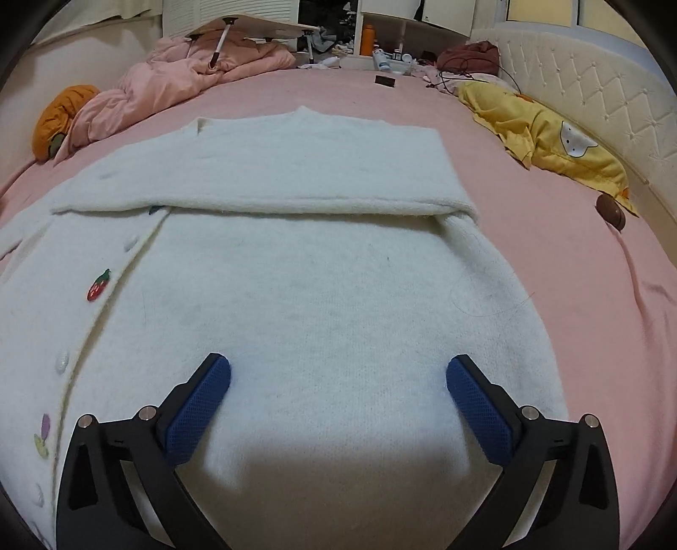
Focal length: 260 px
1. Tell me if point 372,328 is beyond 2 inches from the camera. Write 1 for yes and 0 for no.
1
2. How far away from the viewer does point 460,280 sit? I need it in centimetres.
12.7
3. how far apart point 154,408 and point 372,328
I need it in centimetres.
9.2
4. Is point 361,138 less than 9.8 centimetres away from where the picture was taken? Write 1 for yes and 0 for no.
0
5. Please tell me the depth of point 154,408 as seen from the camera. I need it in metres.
0.062
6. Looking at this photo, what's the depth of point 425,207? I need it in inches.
5.8
